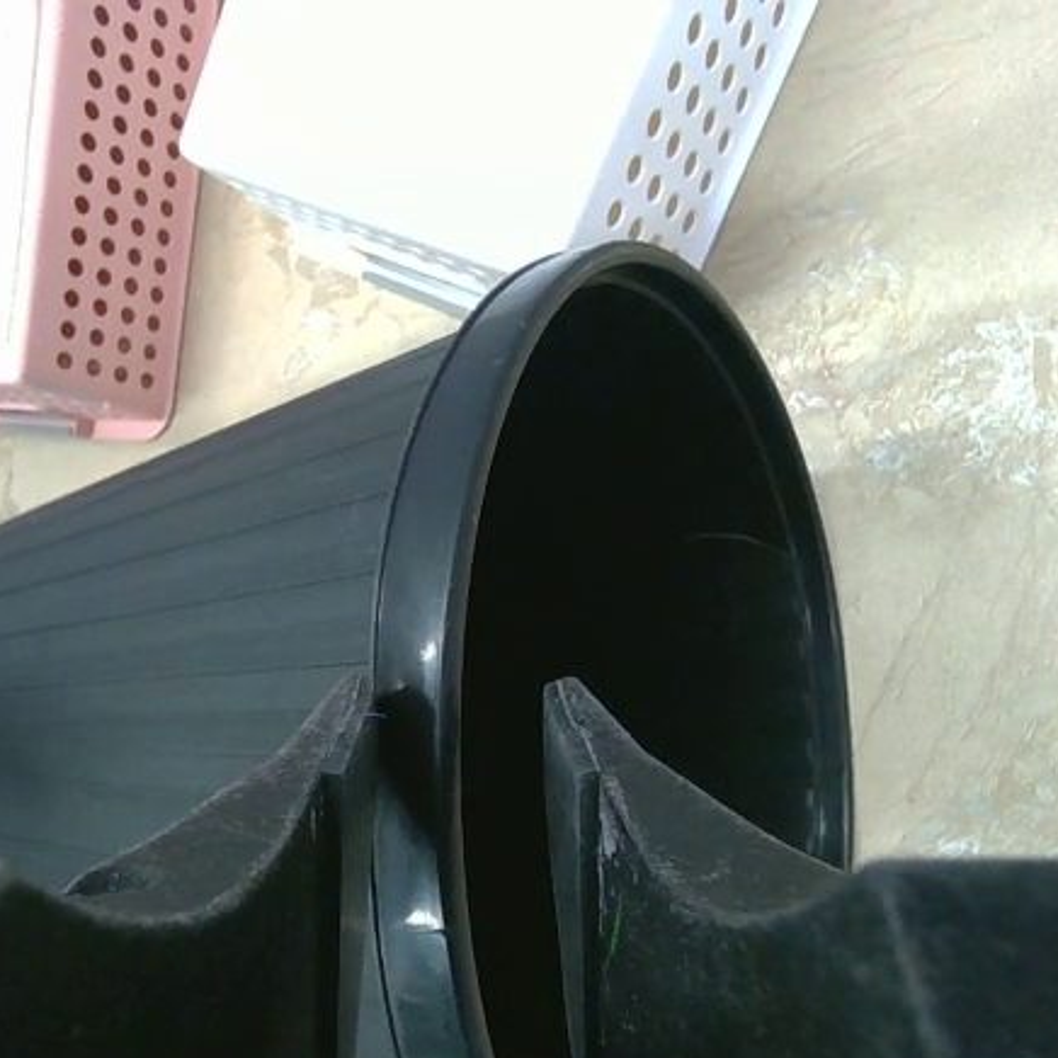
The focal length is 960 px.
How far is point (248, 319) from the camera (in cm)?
47.6
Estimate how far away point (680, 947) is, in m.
0.056
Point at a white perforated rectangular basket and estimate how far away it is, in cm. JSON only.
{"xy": [442, 144], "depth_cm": 31.5}
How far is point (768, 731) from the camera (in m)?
0.260
